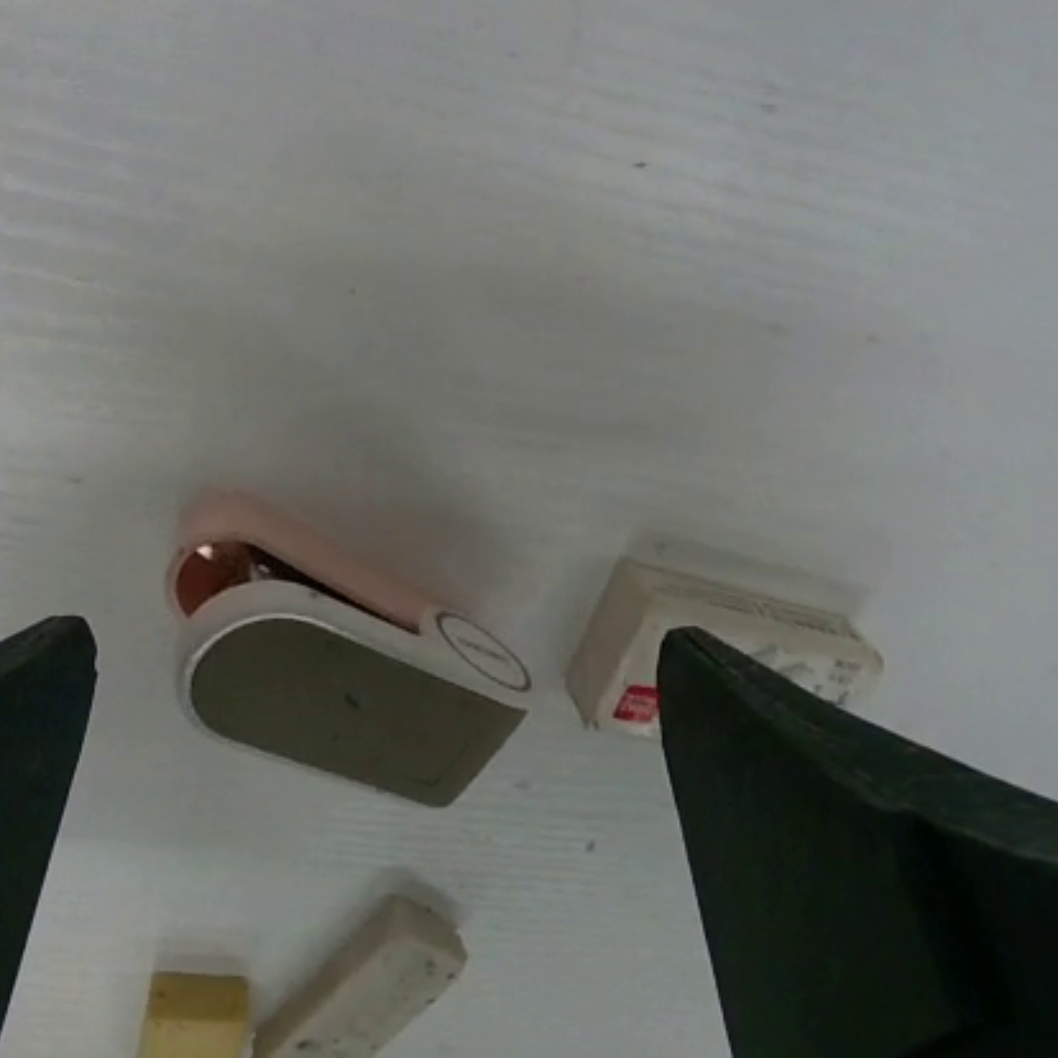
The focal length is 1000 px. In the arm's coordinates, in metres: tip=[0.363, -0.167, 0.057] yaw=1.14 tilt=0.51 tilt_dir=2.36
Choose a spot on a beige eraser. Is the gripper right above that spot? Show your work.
Beige eraser: at (198, 1015)
Going straight down, the gripper lands at: (367, 633)
Error right in the picture ~ -0.034 m
Error up in the picture ~ -0.108 m
Picture right, in the arm's axes = (cos(yaw), sin(yaw)) = (cos(1.14), sin(1.14)) = (0.418, 0.909)
Picture up, in the arm's axes = (-sin(yaw), cos(yaw)) = (-0.909, 0.418)
Move = error right * picture right + error up * picture up = -0.034 * (0.418, 0.909) + (-0.108) * (-0.909, 0.418) = (0.084, -0.076) m
Goal = tip + move = (0.363, -0.167) + (0.084, -0.076) = (0.447, -0.243) m
Distance to move = sqrt(0.084**2 + (-0.076)**2) = 0.113 m
Lined up (within 0.02 m)? 0.113 >= 0.02, so no
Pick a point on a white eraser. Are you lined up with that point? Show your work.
White eraser: at (402, 959)
Going straight down, the gripper lands at: (367, 633)
Error right in the picture ~ 0.011 m
Error up in the picture ~ -0.097 m
Picture right, in the arm's axes = (cos(yaw), sin(yaw)) = (cos(1.14), sin(1.14)) = (0.418, 0.909)
Picture up, in the arm's axes = (-sin(yaw), cos(yaw)) = (-0.909, 0.418)
Move = error right * picture right + error up * picture up = 0.011 * (0.418, 0.909) + (-0.097) * (-0.909, 0.418) = (0.093, -0.031) m
Goal = tip + move = (0.363, -0.167) + (0.093, -0.031) = (0.456, -0.198) m
Distance to move = sqrt(0.093**2 + (-0.031)**2) = 0.098 m
Lined up (within 0.02 m)? 0.098 >= 0.02, so no
